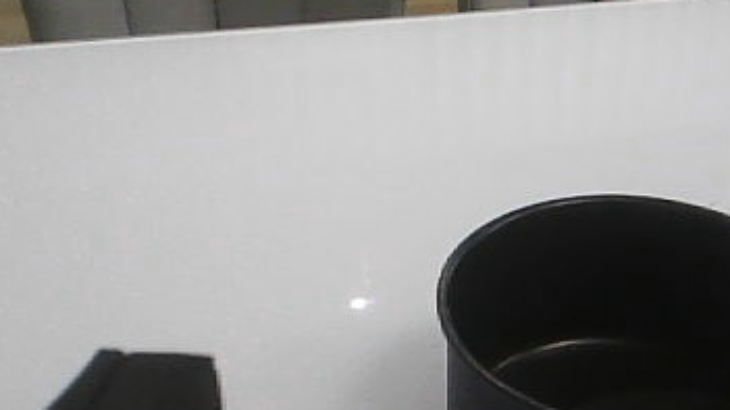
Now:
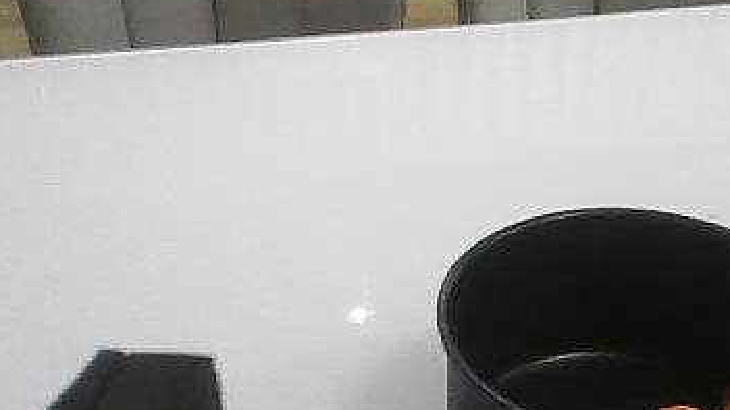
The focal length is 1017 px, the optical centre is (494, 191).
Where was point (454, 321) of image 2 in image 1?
[454, 308]
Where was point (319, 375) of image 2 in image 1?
[319, 362]
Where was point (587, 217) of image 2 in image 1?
[587, 204]
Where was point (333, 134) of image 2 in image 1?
[333, 121]
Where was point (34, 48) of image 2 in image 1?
[33, 36]
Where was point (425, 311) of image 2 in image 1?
[425, 298]
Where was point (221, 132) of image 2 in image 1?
[221, 119]
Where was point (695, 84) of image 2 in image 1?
[696, 71]
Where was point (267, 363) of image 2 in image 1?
[267, 349]
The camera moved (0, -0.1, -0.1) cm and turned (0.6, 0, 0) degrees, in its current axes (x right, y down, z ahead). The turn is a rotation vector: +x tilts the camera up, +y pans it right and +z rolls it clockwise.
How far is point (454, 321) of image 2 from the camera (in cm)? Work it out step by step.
Same point in image 1: (454, 308)
Lens distortion: small
With the camera's turn undone = (454, 308) rotated by (-0.6, 0, 0) degrees = (454, 319)
Shift in y = 319 - 321 = -2 px, too small to triangulate
Depth by eye: about 43.9 cm
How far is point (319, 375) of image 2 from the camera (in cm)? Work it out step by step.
Same point in image 1: (319, 362)
Lens distortion: small
With the camera's turn undone = (319, 362) rotated by (-0.6, 0, 0) degrees = (319, 373)
Shift in y = 373 - 375 = -2 px, too small to triangulate
Depth by eye: about 51.6 cm
